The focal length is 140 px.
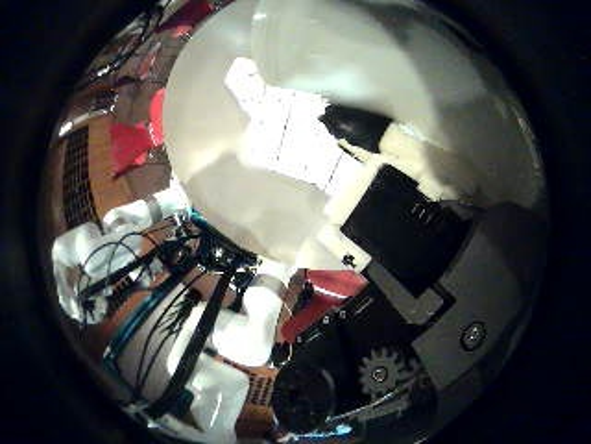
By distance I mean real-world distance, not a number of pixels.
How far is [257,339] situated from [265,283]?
0.415ft

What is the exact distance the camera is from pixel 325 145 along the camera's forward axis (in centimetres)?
20.8

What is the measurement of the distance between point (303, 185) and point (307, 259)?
0.188m

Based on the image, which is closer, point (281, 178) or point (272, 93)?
point (272, 93)

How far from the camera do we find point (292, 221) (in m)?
0.319

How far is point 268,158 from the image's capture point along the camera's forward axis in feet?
0.818

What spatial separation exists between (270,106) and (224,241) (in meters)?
0.465

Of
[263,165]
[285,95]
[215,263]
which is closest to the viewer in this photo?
[285,95]

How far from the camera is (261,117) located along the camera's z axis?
8.58 inches

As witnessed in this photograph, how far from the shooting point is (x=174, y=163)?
33.4 centimetres

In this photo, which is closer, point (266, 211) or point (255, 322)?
point (255, 322)

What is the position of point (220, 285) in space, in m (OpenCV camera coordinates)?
(-0.181, 0.169, 0.307)

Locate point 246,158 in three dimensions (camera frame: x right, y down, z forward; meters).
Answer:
(-0.101, -0.131, 0.283)

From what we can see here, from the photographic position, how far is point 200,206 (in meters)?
0.368

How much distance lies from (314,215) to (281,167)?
0.122 meters

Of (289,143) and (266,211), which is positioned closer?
(289,143)

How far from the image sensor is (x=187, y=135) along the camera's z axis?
0.949ft

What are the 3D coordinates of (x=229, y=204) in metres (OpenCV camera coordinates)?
(-0.161, -0.036, 0.340)

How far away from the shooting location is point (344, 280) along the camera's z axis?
0.826 m

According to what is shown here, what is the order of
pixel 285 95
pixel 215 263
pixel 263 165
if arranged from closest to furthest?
1. pixel 285 95
2. pixel 263 165
3. pixel 215 263

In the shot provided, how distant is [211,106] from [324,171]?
31.2 cm

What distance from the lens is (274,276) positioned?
0.343 meters

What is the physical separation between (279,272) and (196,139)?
1.373ft
